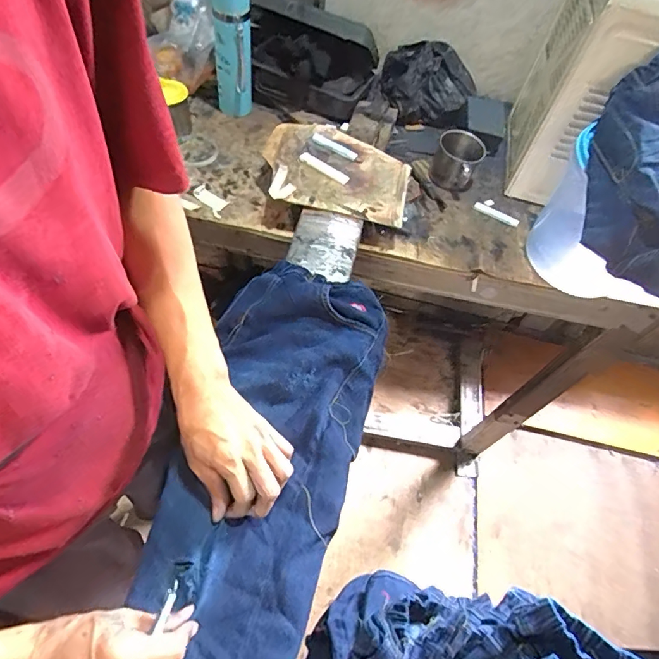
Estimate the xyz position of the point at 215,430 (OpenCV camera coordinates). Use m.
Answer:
(-0.112, 0.099, 0.448)

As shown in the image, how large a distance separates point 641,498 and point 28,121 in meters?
1.82

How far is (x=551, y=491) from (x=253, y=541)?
1.27 m

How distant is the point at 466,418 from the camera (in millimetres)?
1471

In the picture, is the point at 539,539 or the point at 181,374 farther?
the point at 539,539

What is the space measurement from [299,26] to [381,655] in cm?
103.8

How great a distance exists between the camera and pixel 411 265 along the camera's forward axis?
0.76 m

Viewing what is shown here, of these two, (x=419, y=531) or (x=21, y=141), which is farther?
(x=419, y=531)

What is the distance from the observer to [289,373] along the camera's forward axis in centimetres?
54.0

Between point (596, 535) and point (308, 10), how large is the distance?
1556 mm

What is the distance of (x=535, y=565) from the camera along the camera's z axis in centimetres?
130.3

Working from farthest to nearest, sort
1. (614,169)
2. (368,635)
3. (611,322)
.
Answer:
(611,322), (368,635), (614,169)

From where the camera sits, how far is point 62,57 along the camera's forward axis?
0.803 ft

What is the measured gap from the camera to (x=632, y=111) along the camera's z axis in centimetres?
59.5

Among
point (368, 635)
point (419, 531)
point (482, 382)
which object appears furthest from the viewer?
point (482, 382)

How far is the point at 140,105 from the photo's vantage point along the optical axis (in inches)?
12.97

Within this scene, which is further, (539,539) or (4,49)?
(539,539)

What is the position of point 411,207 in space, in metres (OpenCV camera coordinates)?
(0.142, -0.212, 0.797)

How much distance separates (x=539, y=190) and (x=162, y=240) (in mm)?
660

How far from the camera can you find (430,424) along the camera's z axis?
1.47 meters

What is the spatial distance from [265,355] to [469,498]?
109.5 centimetres

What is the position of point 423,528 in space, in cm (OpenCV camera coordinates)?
(27.5, 58.2, 134.1)

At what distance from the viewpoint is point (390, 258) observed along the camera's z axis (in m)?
0.75
